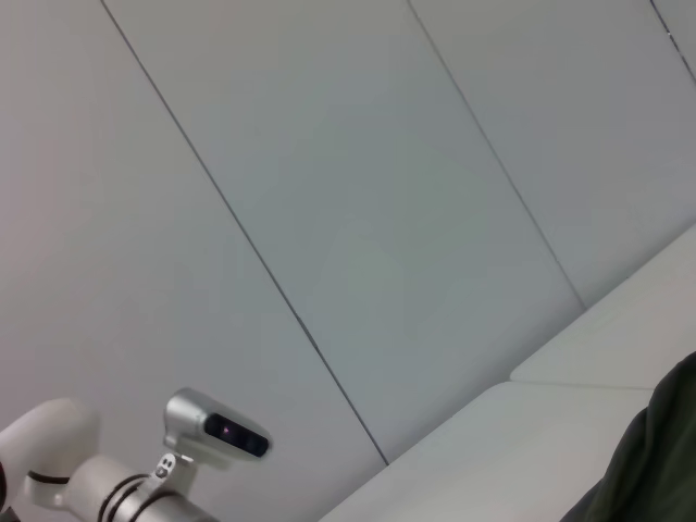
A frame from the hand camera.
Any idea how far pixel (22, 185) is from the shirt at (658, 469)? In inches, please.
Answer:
28.8 in.
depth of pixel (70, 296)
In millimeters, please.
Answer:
799 mm.
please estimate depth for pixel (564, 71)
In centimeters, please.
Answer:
103.7 cm.
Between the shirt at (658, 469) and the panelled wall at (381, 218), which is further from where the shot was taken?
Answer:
The panelled wall.
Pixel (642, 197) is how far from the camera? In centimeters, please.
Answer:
106.2 cm.
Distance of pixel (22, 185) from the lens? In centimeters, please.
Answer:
79.1 cm.
